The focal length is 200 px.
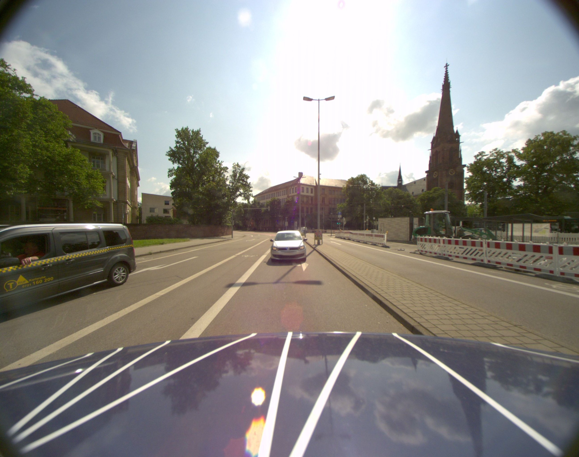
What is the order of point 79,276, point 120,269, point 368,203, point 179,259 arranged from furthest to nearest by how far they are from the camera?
point 368,203
point 179,259
point 120,269
point 79,276

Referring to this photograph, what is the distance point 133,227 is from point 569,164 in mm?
72993

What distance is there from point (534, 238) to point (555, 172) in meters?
34.4

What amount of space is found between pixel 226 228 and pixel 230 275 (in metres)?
38.3

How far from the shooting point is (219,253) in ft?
46.8

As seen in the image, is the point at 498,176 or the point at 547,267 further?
the point at 498,176

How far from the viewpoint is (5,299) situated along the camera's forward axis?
11.8ft

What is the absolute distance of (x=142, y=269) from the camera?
29.6 feet

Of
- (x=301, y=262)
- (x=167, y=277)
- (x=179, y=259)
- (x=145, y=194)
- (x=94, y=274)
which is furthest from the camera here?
(x=145, y=194)

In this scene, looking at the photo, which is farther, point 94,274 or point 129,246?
point 129,246

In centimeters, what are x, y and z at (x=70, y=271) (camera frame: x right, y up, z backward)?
(-501, -92, -463)

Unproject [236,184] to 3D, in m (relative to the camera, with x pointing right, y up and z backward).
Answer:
(-11.59, 9.89, -43.79)

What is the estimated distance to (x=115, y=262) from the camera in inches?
225

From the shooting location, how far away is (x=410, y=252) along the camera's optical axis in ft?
45.7

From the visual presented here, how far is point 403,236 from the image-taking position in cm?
2378

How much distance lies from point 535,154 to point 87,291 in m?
66.1

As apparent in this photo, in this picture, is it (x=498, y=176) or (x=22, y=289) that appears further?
(x=498, y=176)

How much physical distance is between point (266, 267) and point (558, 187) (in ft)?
210

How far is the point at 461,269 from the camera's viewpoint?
839 cm

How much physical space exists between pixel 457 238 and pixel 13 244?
17.9m

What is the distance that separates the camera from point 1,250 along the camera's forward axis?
11.9 feet

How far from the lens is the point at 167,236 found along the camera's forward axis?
99.4 ft

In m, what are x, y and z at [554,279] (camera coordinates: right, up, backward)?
(9.61, -1.78, -7.39)
